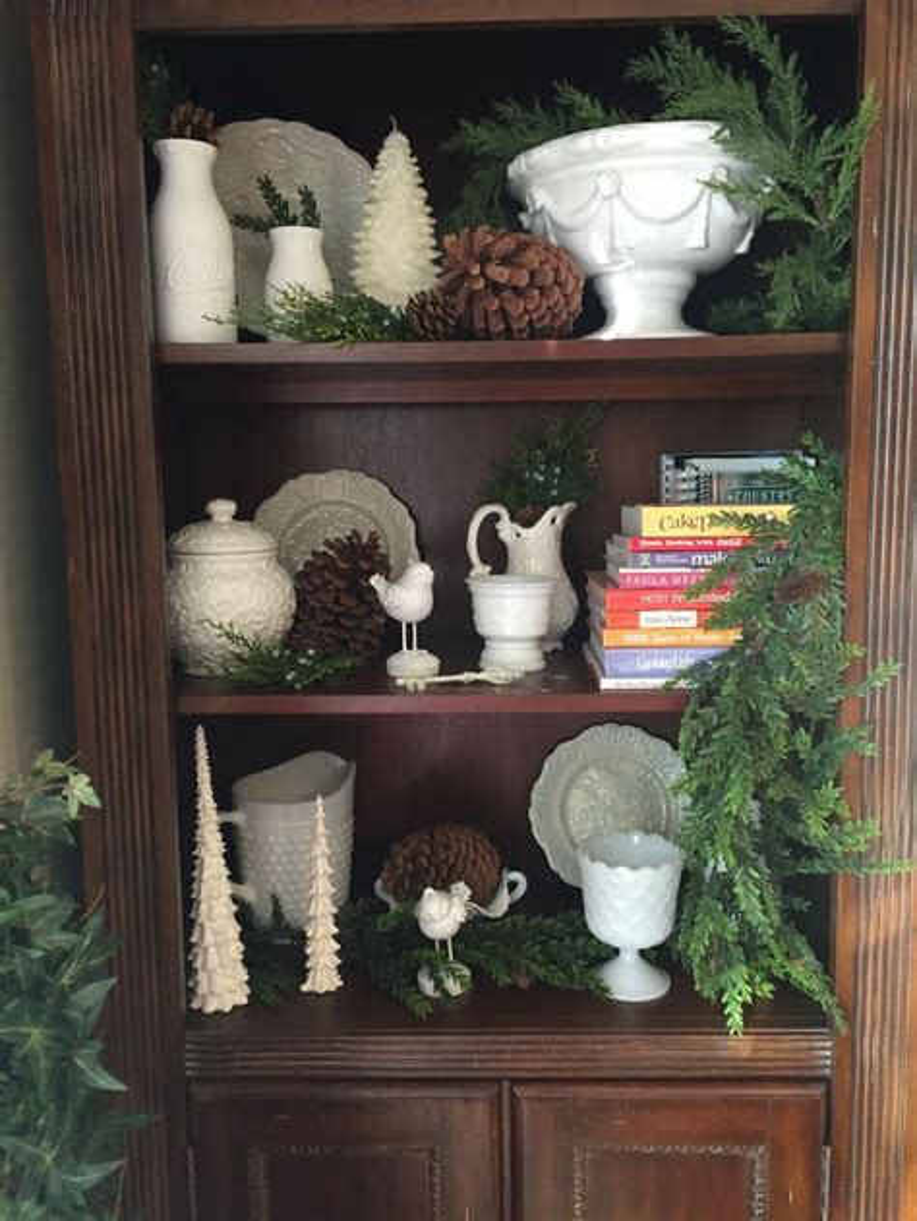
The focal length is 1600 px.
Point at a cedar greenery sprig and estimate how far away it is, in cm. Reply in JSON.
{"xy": [774, 755], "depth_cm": 170.1}
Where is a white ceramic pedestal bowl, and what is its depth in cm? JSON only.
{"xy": [637, 215], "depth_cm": 169.3}
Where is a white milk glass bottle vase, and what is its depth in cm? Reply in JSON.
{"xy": [190, 248], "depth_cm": 170.7}
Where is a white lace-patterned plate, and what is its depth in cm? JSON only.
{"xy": [289, 175], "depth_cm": 189.2}
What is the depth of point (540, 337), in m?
1.71
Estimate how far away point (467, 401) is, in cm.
198.9
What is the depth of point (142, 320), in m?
1.66
